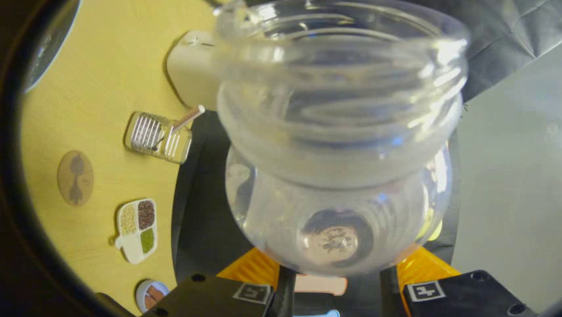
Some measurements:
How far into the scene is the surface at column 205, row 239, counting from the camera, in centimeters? 69.7
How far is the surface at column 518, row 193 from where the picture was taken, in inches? 24.9
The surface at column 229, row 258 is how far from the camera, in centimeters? 68.3
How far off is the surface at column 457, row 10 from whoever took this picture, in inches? 20.0
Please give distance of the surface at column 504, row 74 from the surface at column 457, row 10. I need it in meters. 0.670
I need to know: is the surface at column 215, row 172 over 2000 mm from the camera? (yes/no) No.
